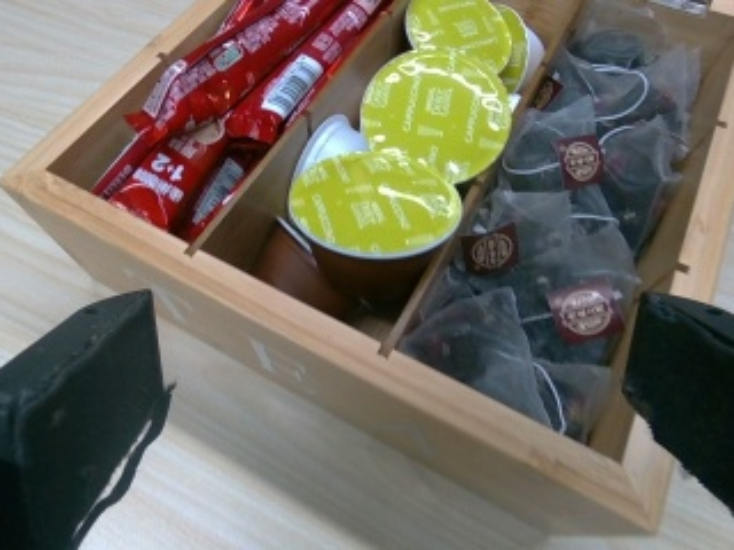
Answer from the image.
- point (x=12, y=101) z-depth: 29 centimetres.
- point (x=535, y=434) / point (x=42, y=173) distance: 18 centimetres.
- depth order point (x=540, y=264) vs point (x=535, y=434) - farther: Point (x=540, y=264).
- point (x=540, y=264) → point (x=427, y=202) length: 6 centimetres.
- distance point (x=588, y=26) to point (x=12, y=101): 32 centimetres.
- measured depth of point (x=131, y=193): 19 centimetres.
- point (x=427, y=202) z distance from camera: 15 centimetres.
